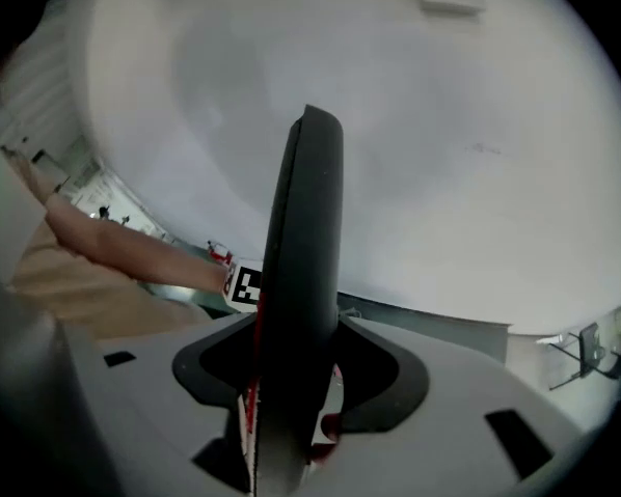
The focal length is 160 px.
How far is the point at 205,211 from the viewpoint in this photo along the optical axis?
2.779 feet

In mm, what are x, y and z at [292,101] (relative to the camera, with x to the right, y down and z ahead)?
(-33, -294, 238)

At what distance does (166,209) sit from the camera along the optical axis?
1.05 metres

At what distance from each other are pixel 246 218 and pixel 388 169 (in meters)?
0.66

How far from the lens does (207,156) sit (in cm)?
44.5

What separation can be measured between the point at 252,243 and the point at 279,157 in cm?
76.2

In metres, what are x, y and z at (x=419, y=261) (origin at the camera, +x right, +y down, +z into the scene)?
(0.394, 0.052, 0.509)

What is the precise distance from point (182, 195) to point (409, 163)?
3.775 feet

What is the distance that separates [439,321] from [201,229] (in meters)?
1.98

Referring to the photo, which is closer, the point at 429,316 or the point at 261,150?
the point at 261,150

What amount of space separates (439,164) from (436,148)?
1.33 inches

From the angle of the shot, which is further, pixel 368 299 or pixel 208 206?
pixel 368 299

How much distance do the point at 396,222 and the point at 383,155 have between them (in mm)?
200

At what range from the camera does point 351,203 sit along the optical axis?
41.9 cm

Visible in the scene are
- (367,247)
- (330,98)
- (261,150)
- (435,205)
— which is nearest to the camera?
(330,98)

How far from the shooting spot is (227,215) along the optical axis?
2.571 ft

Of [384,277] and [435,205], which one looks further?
[384,277]

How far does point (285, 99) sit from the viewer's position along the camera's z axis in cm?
23.7

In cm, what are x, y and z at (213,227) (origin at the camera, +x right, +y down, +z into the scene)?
(-71.9, -14.9, 103.5)

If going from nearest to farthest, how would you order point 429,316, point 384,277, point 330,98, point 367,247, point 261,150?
point 330,98 → point 261,150 → point 367,247 → point 384,277 → point 429,316

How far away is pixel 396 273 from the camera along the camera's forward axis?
63.4 cm

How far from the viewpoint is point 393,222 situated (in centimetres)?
41.4

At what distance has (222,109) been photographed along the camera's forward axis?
0.919ft
